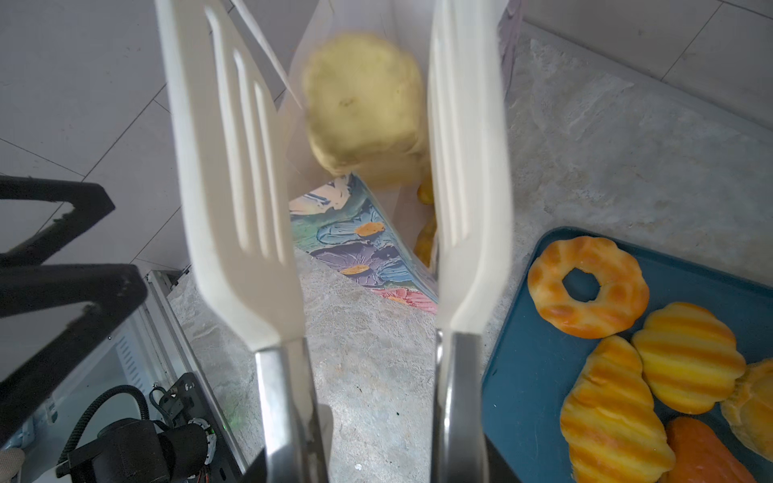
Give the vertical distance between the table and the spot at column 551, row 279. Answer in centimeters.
Its height is 2.8 cm.
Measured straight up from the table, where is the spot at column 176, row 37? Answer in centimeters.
It's 34.1 cm up.
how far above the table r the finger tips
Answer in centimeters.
The drop is 26.9 cm.
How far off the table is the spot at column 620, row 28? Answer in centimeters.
Its height is 1.7 cm.
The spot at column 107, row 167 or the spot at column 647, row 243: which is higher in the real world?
It's the spot at column 107, row 167.
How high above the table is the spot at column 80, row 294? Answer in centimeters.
It's 30.9 cm up.
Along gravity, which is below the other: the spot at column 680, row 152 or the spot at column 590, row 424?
It's the spot at column 680, row 152.
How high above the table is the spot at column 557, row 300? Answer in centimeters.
Its height is 3.0 cm.
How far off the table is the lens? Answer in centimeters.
It's 36.8 cm up.
